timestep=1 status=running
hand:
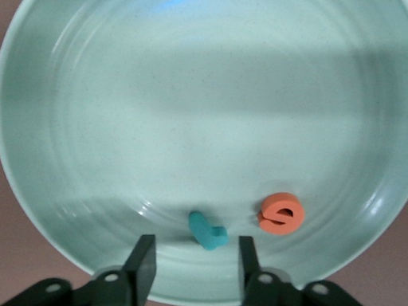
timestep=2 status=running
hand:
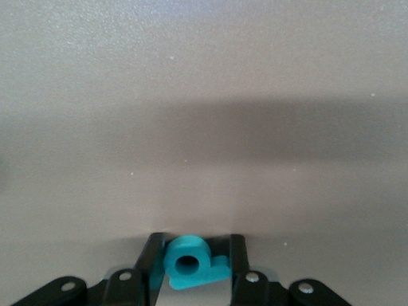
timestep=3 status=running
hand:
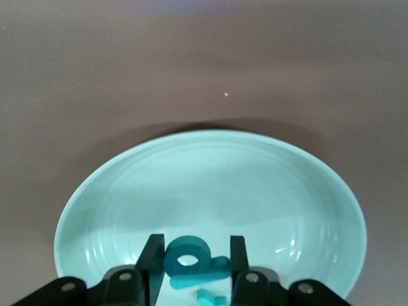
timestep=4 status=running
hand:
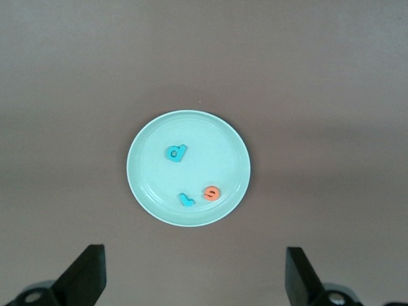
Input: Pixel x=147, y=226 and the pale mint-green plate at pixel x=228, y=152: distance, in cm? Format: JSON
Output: {"value_cm": 19.8}
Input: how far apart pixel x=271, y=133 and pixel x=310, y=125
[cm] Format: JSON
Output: {"value_cm": 6.5}
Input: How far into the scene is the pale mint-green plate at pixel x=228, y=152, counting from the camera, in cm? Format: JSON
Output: {"value_cm": 50.8}
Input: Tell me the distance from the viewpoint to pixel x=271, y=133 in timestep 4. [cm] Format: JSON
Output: {"value_cm": 50.1}
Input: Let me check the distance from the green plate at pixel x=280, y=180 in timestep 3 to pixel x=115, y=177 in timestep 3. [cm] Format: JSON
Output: {"value_cm": 10.2}
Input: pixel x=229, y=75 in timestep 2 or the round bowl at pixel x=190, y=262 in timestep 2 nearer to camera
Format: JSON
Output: {"value": "pixel x=229, y=75 in timestep 2"}
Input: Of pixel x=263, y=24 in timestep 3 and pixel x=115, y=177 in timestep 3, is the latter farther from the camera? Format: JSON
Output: {"value": true}
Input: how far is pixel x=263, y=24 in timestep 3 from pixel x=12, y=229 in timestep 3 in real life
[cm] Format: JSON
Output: {"value_cm": 21.3}
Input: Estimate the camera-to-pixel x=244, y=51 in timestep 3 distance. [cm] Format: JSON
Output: {"value_cm": 16.1}
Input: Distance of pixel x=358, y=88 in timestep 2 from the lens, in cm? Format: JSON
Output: {"value_cm": 13.5}
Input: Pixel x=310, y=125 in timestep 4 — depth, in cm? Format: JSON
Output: {"value_cm": 49.6}
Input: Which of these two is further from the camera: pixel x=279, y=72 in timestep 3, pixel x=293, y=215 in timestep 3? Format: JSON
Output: {"value": "pixel x=293, y=215 in timestep 3"}
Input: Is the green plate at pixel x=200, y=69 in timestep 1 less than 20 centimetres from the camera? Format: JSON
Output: {"value": true}
